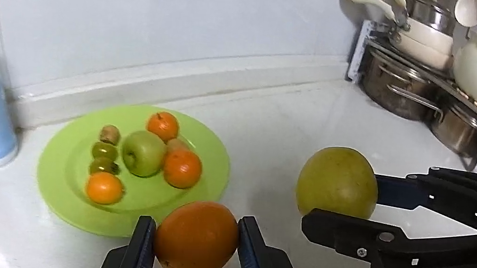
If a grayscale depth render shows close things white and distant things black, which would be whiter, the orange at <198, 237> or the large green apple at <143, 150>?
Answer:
the orange
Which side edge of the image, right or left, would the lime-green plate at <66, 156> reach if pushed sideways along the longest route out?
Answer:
right
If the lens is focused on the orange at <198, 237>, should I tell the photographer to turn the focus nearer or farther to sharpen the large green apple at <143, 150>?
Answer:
farther
